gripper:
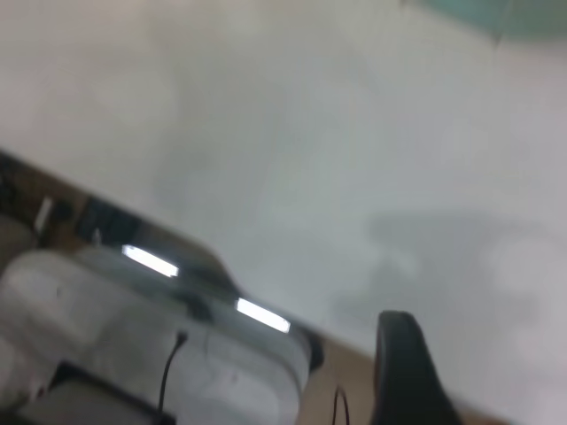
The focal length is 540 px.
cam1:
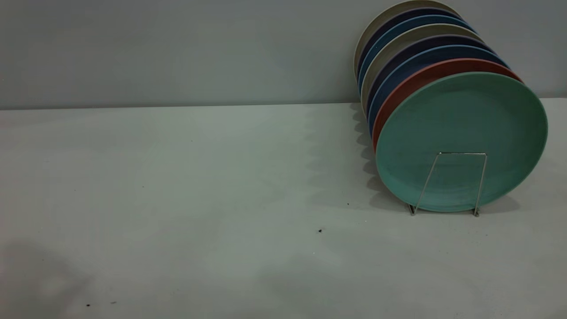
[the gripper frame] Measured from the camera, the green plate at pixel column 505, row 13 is 44.7 cm away.
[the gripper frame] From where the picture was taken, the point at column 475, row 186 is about 44.7 cm away.
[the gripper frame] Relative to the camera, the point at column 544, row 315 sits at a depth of 43.8 cm.
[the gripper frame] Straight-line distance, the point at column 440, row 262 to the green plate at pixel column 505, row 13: 21.2 cm.
